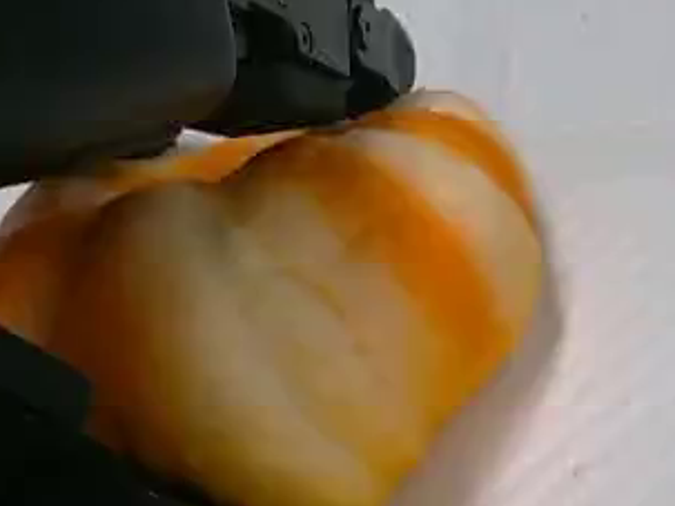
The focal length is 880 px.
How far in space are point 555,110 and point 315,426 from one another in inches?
4.08

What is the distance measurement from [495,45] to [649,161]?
0.180ft

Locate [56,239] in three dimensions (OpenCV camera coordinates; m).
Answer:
(-0.039, -0.002, 0.121)

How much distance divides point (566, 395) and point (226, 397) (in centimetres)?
6.3

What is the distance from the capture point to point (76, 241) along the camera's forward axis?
12.0 centimetres

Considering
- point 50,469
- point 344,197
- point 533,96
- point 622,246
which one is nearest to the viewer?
point 50,469

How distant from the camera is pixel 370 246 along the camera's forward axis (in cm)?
12.9

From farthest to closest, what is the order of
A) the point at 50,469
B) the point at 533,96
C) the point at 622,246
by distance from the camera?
the point at 533,96
the point at 622,246
the point at 50,469

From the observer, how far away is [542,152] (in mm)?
187

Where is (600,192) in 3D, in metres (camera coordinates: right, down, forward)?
(0.049, -0.011, 0.174)

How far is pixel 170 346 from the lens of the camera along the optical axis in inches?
4.33

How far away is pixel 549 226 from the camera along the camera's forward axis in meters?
0.172

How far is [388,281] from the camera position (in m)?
0.130

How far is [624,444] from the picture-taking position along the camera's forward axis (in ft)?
0.451

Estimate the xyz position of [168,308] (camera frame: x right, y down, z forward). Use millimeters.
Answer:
(-22, 7, 111)

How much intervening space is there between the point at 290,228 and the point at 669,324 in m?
0.068

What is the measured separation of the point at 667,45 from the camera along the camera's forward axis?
0.196 meters

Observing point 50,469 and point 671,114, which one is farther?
point 671,114

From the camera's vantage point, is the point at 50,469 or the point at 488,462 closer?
the point at 50,469

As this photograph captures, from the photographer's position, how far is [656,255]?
16.0cm

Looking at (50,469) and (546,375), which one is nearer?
(50,469)

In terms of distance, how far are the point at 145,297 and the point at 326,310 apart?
0.026 meters
